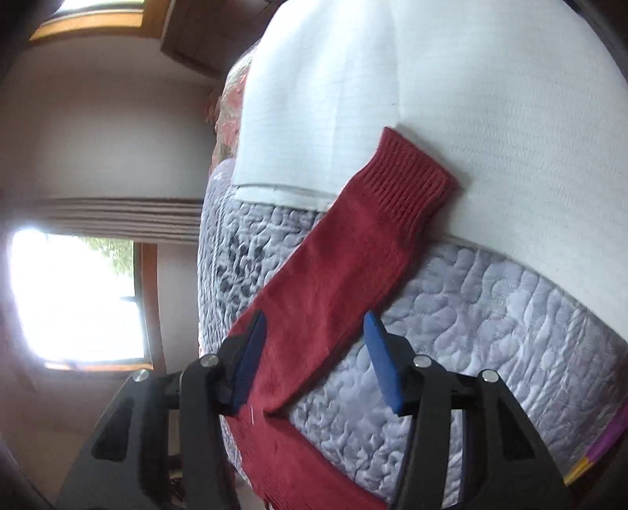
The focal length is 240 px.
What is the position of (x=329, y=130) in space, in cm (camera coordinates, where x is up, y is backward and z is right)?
(12.6, -21.4, 1.4)

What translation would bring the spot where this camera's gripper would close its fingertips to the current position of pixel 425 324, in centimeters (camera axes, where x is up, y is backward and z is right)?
(-1.3, -3.4, 8.1)

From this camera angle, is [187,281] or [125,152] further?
[187,281]

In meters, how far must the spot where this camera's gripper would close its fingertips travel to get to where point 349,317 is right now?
0.091

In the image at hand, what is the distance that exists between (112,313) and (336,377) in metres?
2.285

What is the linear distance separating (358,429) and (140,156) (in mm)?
1924

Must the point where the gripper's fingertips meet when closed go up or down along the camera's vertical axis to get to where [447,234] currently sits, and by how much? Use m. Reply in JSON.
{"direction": "up", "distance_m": 0.054}

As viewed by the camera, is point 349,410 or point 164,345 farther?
point 164,345

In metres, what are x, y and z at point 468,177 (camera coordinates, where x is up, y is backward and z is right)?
(0.052, -0.126, 0.098)

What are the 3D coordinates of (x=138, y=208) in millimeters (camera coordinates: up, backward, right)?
(350, -1323, -1235)

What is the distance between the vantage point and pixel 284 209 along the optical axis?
291 mm

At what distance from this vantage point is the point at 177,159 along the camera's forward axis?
4.799 ft

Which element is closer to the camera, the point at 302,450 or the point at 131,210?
the point at 302,450

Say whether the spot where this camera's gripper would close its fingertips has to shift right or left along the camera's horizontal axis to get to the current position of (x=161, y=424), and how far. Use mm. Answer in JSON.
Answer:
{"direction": "left", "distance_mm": 50}

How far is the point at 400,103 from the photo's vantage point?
0.475 ft

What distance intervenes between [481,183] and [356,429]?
23.8 cm

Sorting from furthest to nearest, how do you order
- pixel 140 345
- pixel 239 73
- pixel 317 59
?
pixel 140 345 → pixel 239 73 → pixel 317 59

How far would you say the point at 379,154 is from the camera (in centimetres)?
17.4

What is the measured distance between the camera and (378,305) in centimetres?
19.5

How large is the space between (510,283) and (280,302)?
245 millimetres

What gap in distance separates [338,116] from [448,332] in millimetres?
208

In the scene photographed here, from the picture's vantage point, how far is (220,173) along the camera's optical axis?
16.37 inches

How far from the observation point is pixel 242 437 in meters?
0.514

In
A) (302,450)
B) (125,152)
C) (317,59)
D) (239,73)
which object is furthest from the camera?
(125,152)

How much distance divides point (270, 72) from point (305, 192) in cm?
19.3

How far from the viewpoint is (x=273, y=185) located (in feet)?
0.982

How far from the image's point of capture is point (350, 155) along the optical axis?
0.664 ft
